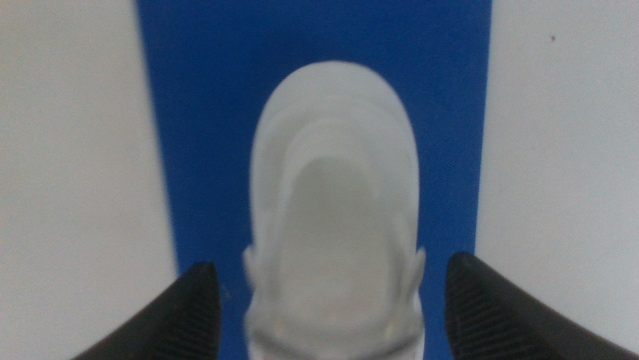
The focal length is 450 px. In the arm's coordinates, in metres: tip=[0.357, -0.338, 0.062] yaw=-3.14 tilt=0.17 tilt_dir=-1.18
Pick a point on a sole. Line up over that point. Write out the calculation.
Sole: pixel (334, 225)
Going straight down, the gripper lands at: (338, 239)
Gap right in the picture ≈ -0.001 m
Gap up in the picture ≈ 0.005 m
Picture right, in the arm's axes = (cos(yaw), sin(yaw)) = (cos(-3.14), sin(-3.14)) = (-1.000, -0.002)
Picture up, in the arm's axes = (-sin(yaw), cos(yaw)) = (0.002, -1.000)
Move = gap right · picture right + gap up · picture up = -0.001 · (-1.000, -0.002) + 0.005 · (0.002, -1.000) = (0.001, -0.005) m
Target = tip + move = (0.357, -0.338) + (0.001, -0.005) = (0.358, -0.343) m
Distance to move = √(0.001² + (-0.005)²) = 0.005 m
Lined up before moving (within 0.02 m)? 0.005 < 0.02, so yes
